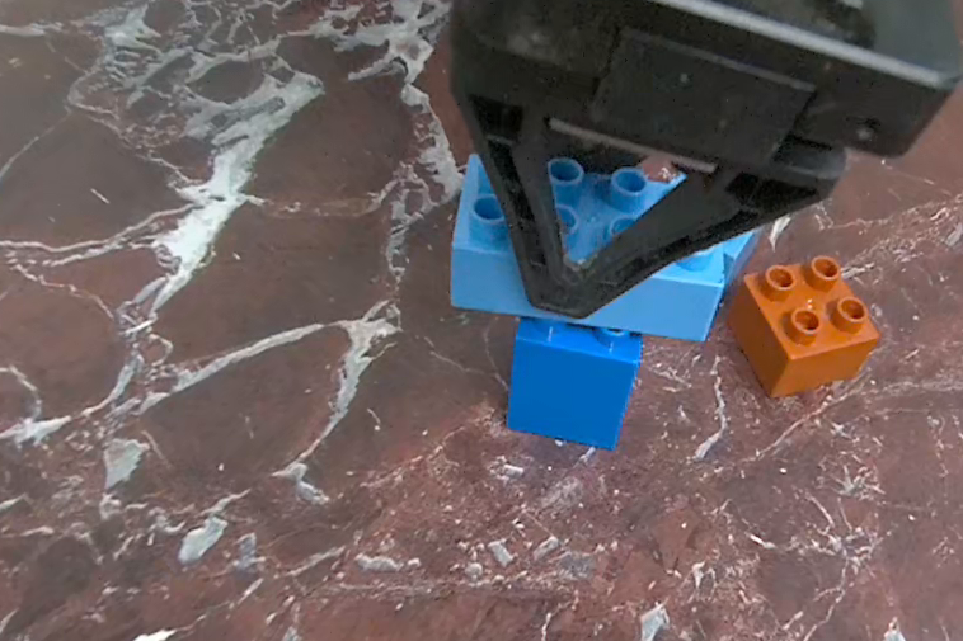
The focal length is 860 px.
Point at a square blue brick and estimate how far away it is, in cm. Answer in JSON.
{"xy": [574, 382], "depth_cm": 22.3}
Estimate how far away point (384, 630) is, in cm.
20.8
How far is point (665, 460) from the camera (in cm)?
24.5
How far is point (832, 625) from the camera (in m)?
0.224
